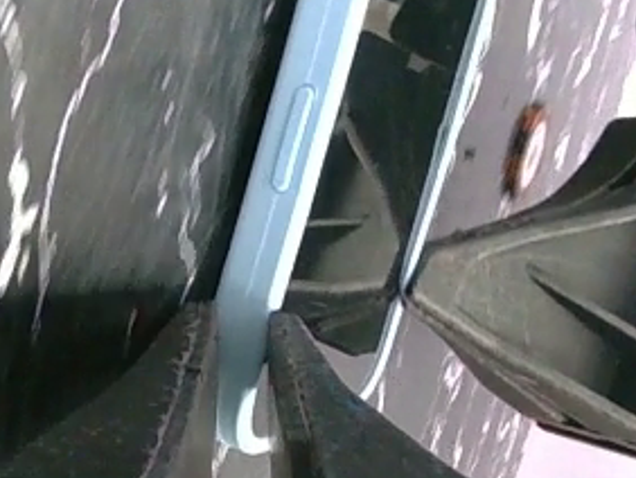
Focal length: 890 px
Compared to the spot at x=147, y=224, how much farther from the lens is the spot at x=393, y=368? The spot at x=393, y=368 is more remote from the camera than the spot at x=147, y=224 by 13.9 centimeters.
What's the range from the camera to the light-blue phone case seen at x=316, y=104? The photo places the light-blue phone case seen at x=316, y=104 at a depth of 14.4 centimeters.
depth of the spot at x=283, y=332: The spot at x=283, y=332 appears at a camera distance of 13.0 centimeters.
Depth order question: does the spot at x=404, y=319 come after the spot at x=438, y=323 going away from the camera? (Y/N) Y
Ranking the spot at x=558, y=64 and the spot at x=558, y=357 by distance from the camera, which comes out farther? As for the spot at x=558, y=64 and the spot at x=558, y=357, the farther away is the spot at x=558, y=64.
